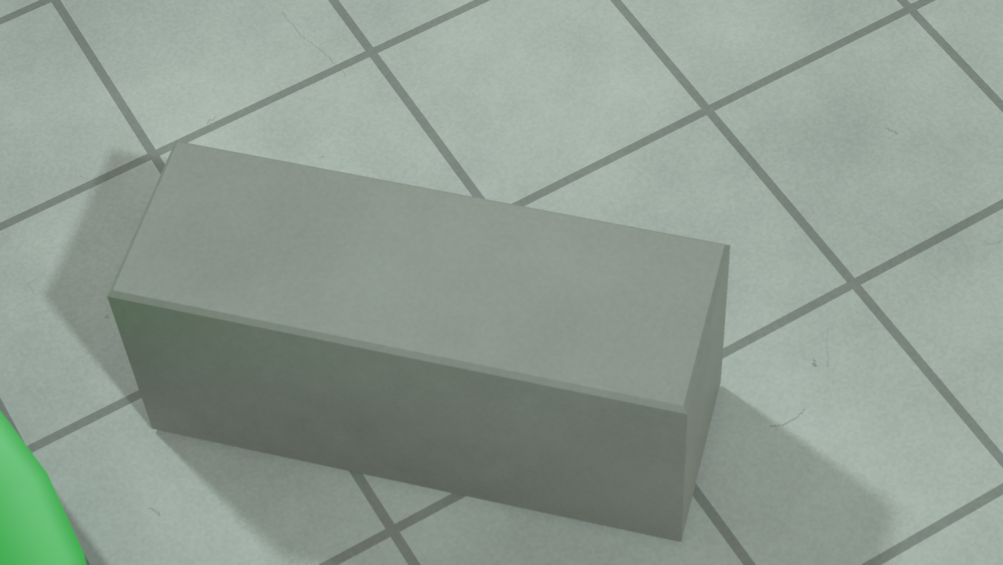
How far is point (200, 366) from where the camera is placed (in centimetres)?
36.3

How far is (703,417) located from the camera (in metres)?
0.37

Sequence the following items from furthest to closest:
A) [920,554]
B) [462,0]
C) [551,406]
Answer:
1. [462,0]
2. [920,554]
3. [551,406]

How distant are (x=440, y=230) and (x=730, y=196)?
0.251 ft

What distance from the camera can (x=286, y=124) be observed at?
425mm

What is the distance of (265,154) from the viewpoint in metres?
0.42

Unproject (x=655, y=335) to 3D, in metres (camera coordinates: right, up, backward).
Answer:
(0.024, -0.008, -0.342)

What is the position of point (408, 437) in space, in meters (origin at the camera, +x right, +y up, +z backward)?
(-0.015, -0.026, -0.364)

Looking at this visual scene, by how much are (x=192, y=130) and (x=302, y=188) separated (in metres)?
0.07

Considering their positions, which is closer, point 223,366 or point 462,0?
point 223,366

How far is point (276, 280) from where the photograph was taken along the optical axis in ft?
1.15

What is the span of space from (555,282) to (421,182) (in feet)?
0.24

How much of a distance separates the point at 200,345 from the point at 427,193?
4.4cm

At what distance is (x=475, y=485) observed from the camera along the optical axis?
37.2cm

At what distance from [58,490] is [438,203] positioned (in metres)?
0.09

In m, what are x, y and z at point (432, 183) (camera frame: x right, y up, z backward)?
(-0.013, 0.019, -0.415)

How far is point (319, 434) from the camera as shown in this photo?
37.2 cm

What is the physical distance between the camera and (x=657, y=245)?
35.2 centimetres

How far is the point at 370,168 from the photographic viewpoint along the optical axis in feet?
1.37

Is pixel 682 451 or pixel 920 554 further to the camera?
pixel 920 554

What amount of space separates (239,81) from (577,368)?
12.3 centimetres

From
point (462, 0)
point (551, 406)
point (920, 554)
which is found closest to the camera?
point (551, 406)

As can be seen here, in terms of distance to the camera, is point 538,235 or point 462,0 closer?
point 538,235
